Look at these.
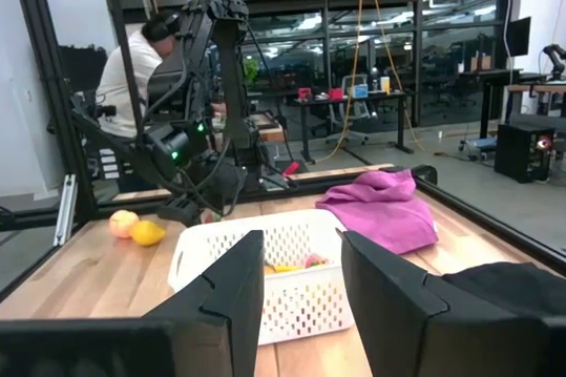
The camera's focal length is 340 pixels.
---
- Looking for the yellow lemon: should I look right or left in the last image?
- left
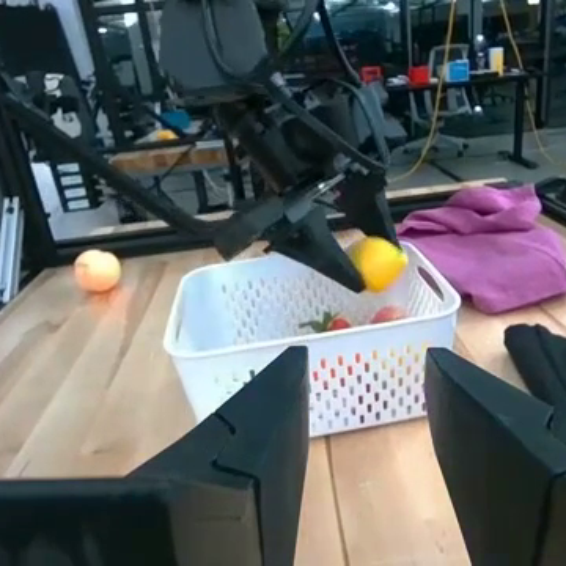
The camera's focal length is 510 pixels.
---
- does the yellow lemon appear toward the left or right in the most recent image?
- right
